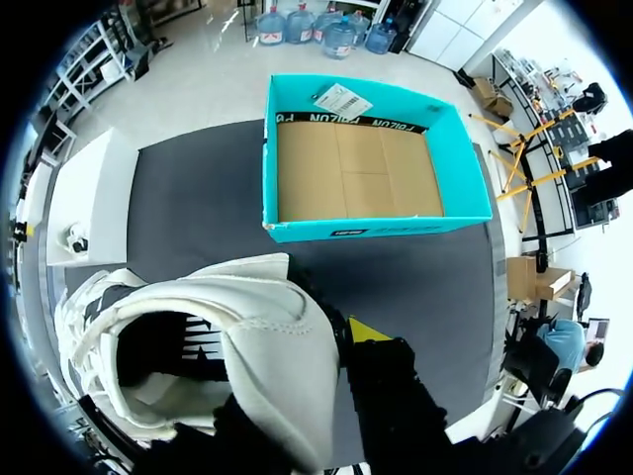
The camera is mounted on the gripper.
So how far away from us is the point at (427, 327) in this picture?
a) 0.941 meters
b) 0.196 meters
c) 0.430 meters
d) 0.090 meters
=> c) 0.430 meters
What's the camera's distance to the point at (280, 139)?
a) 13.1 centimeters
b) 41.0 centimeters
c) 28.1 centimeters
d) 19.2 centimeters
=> b) 41.0 centimeters
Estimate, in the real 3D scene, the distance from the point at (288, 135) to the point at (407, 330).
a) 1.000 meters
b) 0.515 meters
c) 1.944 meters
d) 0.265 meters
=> b) 0.515 meters
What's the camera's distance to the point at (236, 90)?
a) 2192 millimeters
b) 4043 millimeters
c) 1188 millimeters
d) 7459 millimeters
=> c) 1188 millimeters
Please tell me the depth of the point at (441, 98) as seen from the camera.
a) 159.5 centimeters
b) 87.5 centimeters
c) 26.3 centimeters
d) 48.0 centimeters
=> a) 159.5 centimeters
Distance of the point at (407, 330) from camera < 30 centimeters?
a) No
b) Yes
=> a) No
